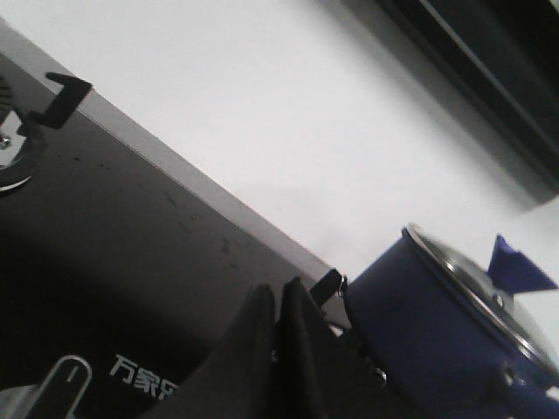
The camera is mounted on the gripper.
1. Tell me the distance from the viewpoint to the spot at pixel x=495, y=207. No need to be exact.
About 65 centimeters.
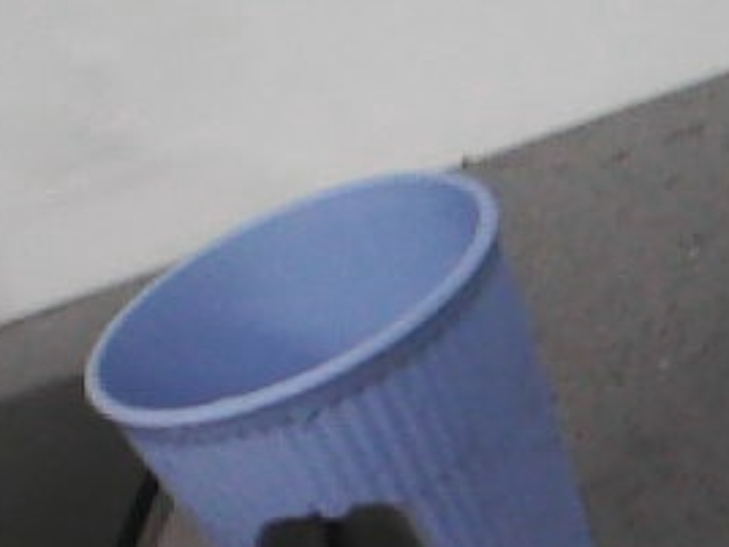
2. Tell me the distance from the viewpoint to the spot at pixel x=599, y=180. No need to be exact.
About 49 centimeters.
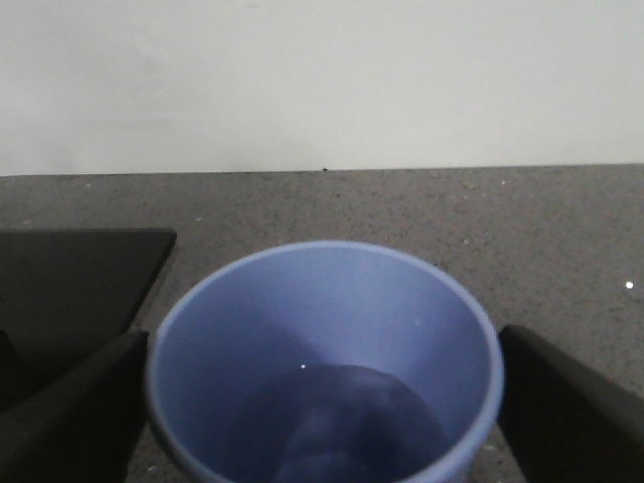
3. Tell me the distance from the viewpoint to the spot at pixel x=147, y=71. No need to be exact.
About 39 centimeters.
